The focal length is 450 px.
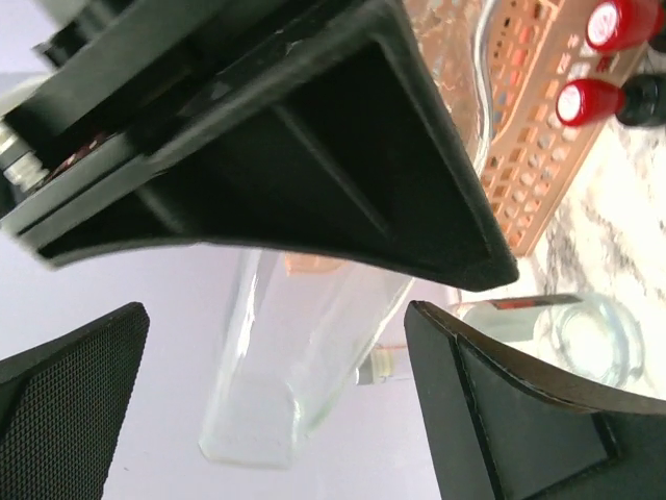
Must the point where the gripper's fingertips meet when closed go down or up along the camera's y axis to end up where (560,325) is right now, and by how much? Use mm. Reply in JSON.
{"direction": "down", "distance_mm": 57}

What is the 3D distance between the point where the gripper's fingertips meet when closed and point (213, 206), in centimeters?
5.5

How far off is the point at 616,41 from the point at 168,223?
329 millimetres

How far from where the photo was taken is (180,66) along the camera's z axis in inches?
3.73

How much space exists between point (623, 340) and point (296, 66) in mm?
410

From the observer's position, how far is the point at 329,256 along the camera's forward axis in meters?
0.113

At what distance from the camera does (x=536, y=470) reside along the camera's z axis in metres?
0.076

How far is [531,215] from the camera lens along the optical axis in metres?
0.478

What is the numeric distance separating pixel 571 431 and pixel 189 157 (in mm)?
86

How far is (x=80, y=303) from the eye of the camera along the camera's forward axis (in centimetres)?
63.2

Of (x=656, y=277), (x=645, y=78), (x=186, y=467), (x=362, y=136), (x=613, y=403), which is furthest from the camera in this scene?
(x=186, y=467)

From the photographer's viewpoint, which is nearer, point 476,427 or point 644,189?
point 476,427

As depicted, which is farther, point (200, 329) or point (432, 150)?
point (200, 329)

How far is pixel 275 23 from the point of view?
0.311 feet

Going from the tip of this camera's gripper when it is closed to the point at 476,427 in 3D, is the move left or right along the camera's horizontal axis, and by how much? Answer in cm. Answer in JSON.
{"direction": "right", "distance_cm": 5.0}

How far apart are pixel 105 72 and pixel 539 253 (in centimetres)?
49.7

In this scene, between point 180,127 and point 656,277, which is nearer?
point 180,127

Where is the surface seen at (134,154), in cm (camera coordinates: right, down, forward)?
(-4.0, -1.9, 8.7)

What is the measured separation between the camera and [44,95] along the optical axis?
0.310 ft

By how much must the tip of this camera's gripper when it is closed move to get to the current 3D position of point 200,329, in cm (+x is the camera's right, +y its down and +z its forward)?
(-17.8, 9.7, 50.4)

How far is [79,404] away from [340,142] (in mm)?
82

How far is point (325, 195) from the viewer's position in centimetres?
10.4

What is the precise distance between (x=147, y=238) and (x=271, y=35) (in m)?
0.053

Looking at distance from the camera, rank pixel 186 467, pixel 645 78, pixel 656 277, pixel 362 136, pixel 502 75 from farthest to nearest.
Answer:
pixel 186 467 → pixel 502 75 → pixel 656 277 → pixel 645 78 → pixel 362 136

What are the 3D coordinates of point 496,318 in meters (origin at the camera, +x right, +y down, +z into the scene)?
(0.135, 0.057, 0.384)

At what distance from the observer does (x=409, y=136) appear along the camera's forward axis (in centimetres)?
9.3

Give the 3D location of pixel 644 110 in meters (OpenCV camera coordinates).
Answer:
(0.225, -0.101, 0.344)
